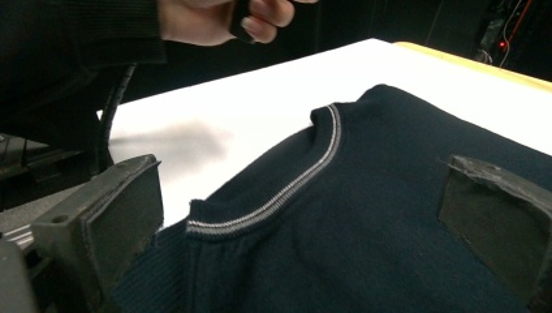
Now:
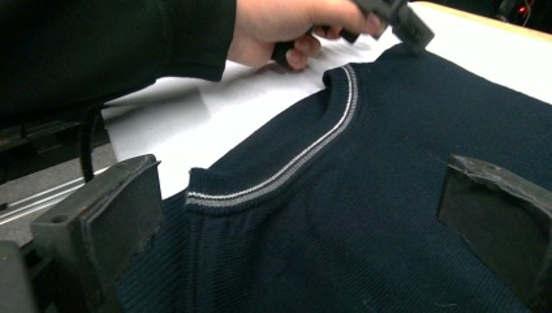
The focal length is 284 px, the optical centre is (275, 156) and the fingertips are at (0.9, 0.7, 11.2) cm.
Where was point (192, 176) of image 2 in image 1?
[192, 207]
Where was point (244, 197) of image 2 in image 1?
[237, 225]
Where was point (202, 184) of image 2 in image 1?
[201, 214]
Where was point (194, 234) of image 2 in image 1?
[193, 258]
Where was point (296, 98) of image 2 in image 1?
[286, 134]
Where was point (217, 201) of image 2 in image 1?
[214, 229]
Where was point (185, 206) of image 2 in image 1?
[186, 233]
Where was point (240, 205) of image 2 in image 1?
[234, 232]
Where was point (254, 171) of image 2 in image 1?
[247, 202]
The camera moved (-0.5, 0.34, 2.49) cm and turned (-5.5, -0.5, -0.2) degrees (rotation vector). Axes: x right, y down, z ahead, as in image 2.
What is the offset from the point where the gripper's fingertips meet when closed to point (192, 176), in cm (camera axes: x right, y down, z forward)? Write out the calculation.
Same point in image 1: (192, 207)
Lens distortion: small
With the camera's turn undone = (192, 207) rotated by (5.5, 0.5, 0.2) degrees = (196, 179)
Parallax in x = 196 − 192 = 4 px, too small to triangulate
Estimated depth ≈ 15.2 cm
Right of the camera = (x − centre x) × depth ÷ focal length = (192 − 275) × 15.2 ÷ 284 = -4.4 cm
Down from the camera = (y − centre y) × depth ÷ focal length = (176 − 156) × 15.2 ÷ 284 = 1.1 cm
Offset = (right, down, depth) − fingertips = (-4.4, 1.1, 15.2) − (0.9, 0.7, 11.2) = (-5.3, 0.4, 4.0) cm
Between the fingers? no
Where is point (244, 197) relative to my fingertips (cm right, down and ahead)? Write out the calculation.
Same point in image 1: (237, 225)
Lens distortion: small
With the camera's turn undone = (237, 225) rotated by (5.5, 0.5, 0.2) degrees = (240, 197)
Parallax in x = 240 − 244 = -4 px, too small to triangulate
Estimated depth ≈ 15.6 cm
Right of the camera = (x − centre x) × depth ÷ focal length = (244 − 275) × 15.6 ÷ 284 = -1.7 cm
Down from the camera = (y − centre y) × depth ÷ focal length = (197 − 156) × 15.6 ÷ 284 = 2.3 cm
Offset = (right, down, depth) − fingertips = (-1.7, 2.3, 15.6) − (0.9, 0.7, 11.2) = (-2.6, 1.6, 4.4) cm
Between the fingers? no
